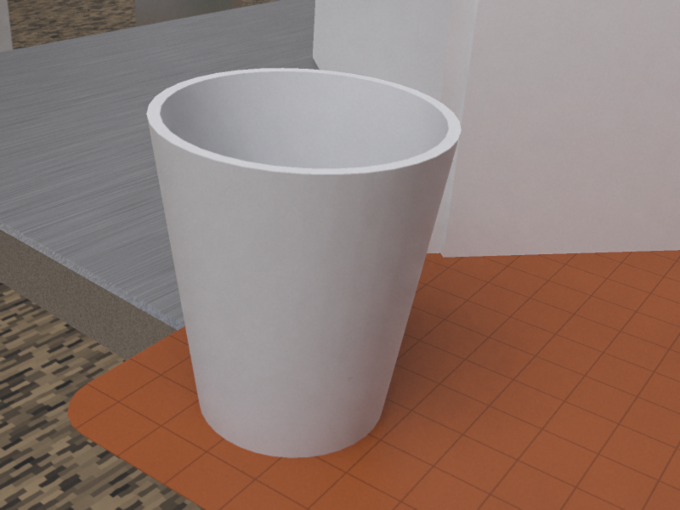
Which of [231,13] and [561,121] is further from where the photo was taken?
[231,13]

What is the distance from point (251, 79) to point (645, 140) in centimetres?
16.5

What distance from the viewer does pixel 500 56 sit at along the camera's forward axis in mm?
306

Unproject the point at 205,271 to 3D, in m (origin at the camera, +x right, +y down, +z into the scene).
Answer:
(-0.032, 0.004, 0.207)

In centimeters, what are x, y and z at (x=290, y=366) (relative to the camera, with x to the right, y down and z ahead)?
(-1.2, 2.7, 21.5)

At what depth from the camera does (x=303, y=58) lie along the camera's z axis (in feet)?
1.889

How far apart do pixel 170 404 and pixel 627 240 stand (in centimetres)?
19.9

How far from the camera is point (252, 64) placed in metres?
0.556

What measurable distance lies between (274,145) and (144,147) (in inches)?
7.26

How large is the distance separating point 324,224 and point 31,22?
165.59 inches

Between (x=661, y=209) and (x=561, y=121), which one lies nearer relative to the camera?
(x=561, y=121)

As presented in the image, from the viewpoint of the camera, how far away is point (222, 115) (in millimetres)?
242

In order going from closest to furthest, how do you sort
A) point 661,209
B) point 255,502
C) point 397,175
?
point 397,175 < point 255,502 < point 661,209

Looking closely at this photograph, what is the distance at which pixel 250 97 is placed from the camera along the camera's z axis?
246 millimetres

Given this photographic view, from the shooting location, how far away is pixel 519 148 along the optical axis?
1.063 ft

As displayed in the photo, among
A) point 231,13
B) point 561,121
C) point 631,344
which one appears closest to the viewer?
point 631,344

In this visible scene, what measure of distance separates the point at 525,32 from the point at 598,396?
0.412ft

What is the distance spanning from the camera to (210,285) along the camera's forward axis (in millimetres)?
209

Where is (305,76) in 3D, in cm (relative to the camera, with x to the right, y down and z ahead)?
(-1.0, -5.0, 24.8)

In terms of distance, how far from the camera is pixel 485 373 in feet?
0.898

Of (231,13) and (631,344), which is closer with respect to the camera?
(631,344)

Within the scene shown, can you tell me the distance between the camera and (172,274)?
31.6 cm

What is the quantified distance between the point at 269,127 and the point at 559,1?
0.388 ft
